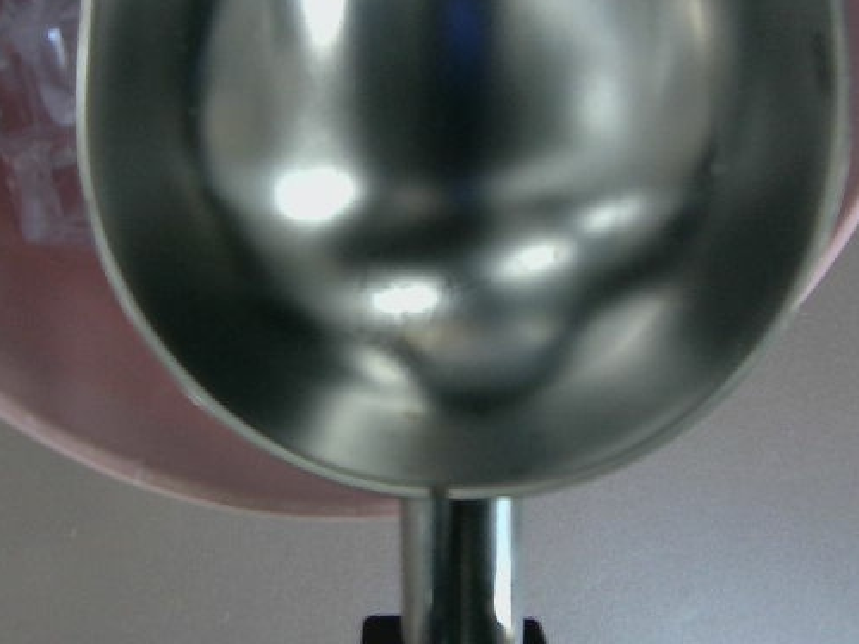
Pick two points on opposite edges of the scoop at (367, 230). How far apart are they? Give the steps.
Real size ≈ 13.5 cm
Opposite edges: (97, 230), (827, 230)
Size in the image = 827 - 97 = 730 px
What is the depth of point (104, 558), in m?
0.240
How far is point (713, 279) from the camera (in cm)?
14.8
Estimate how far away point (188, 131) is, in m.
0.167
